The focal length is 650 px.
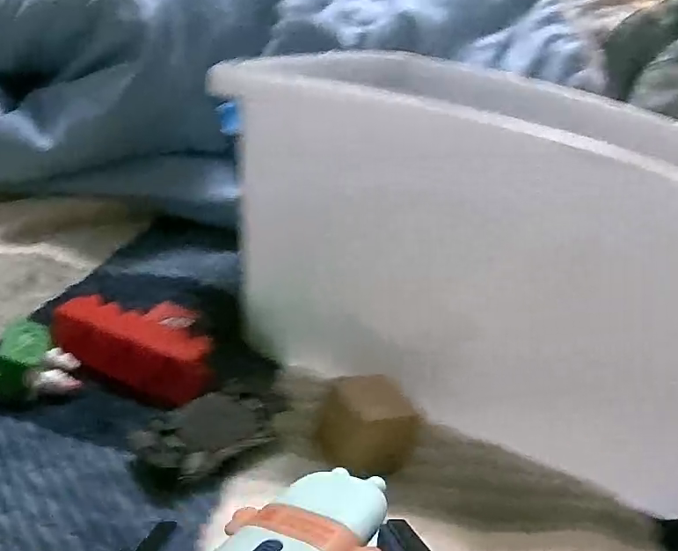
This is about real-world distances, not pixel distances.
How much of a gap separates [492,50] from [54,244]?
32.1cm

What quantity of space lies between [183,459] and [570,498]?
0.154m

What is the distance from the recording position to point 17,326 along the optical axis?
10.20 inches

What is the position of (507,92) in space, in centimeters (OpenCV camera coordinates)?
(10.2, -11.2, 37.8)

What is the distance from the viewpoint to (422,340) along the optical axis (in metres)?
0.274

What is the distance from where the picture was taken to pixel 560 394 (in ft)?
0.817

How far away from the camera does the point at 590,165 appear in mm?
206

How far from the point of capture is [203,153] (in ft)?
1.380

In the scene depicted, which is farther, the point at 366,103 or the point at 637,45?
the point at 637,45

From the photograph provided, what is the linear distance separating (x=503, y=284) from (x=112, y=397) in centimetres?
16.6

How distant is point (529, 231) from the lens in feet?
0.753

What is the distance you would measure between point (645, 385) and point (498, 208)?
0.087m

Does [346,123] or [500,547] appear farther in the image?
[346,123]

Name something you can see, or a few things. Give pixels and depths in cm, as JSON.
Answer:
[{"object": "crumpled blue duvet", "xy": [78, 56], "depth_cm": 39.9}, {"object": "green toy", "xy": [23, 359], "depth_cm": 24.1}, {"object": "white plastic bin", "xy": [517, 283], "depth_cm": 24.1}, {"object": "red block", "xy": [130, 343], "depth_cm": 26.7}, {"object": "dark toy car", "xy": [202, 439], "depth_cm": 22.9}, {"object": "tan cube", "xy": [369, 419], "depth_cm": 23.6}]

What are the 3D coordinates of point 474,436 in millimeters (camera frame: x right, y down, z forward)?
(60, 69, 278)

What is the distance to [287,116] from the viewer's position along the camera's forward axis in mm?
262

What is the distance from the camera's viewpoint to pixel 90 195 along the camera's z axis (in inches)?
16.57

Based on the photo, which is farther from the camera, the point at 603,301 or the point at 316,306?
the point at 316,306
